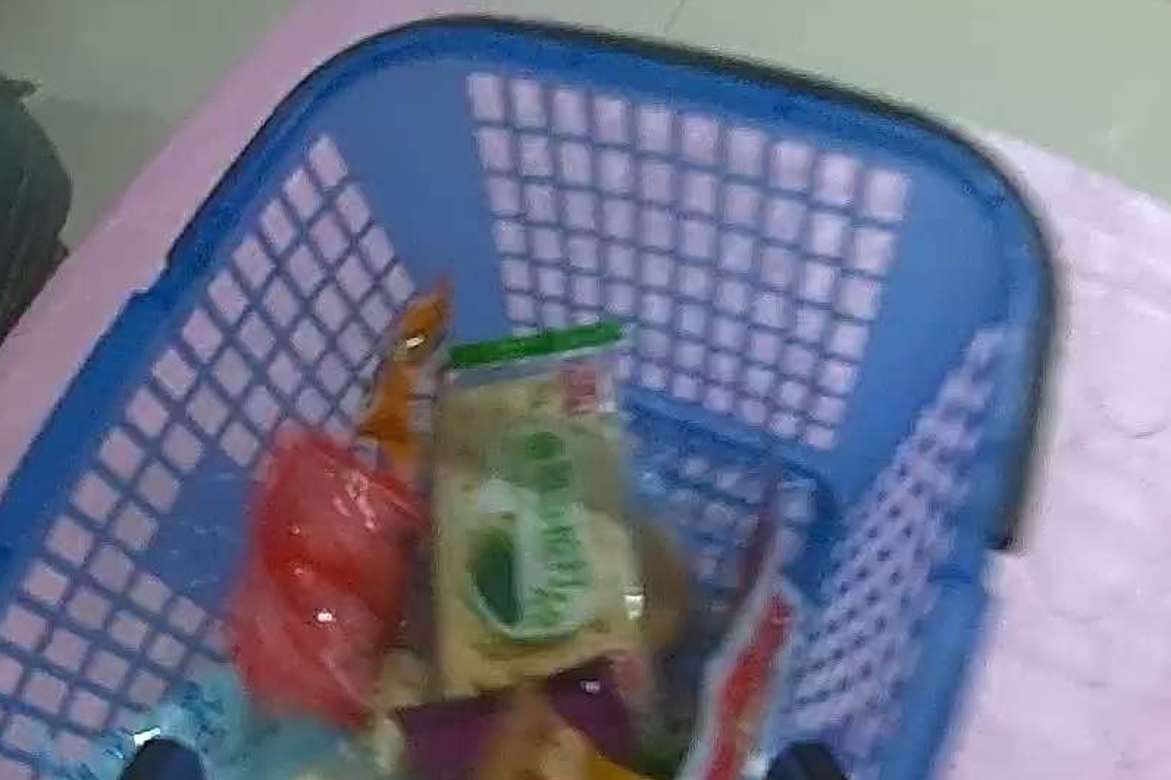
Input: If this photo were flipped vertically, which side would the basket located at (824, 281) be on, right or left?
[A] right
[B] left
Output: A
Input: Which direction, right or left, would a camera pan that heads away from the red konjak pouch located at (334, 526)?
[A] left
[B] right
Output: B
